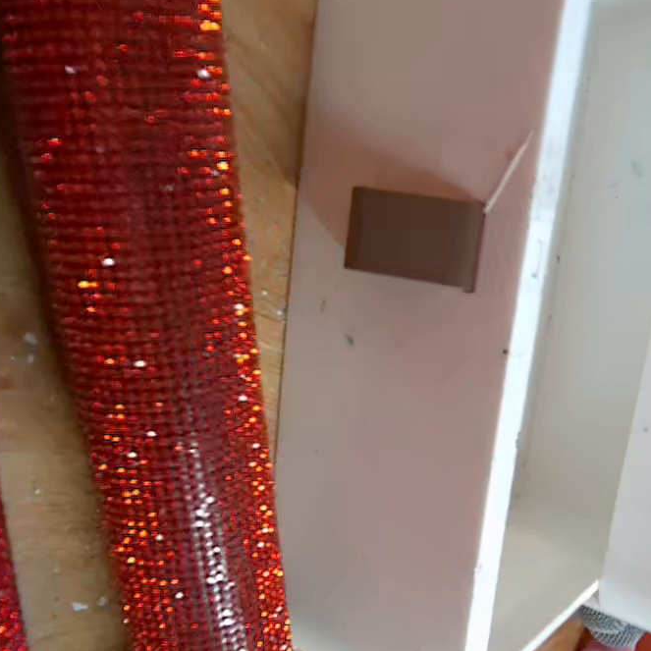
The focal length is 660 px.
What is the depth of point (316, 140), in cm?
18.9
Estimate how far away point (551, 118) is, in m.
0.15
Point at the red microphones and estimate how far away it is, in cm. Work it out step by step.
Position in the image: (141, 261)
Edge pixels: (61, 354), (255, 327)
Apparent size = √((255 - 61)² + (354 - 327)²) = 196 px
Actual size ≈ 4.0 cm
Depth = focal length × actual size / apparent size = 660 × 4.0 / 196 = 13.5 cm
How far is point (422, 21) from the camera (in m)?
0.17
